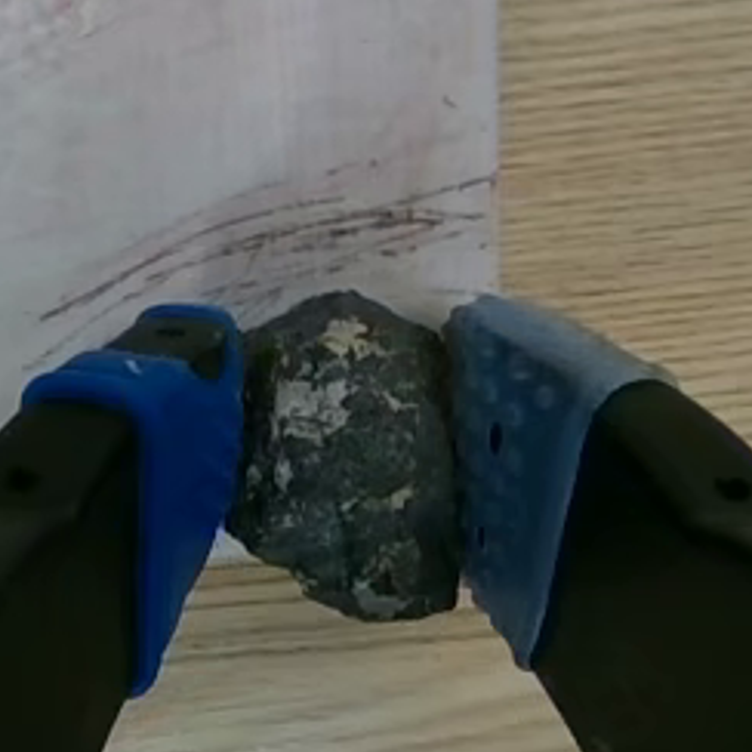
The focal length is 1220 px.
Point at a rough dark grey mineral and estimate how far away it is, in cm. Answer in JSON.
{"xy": [346, 476], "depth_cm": 12.3}
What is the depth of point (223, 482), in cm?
13.0
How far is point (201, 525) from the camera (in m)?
0.129
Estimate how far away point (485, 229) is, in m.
0.112
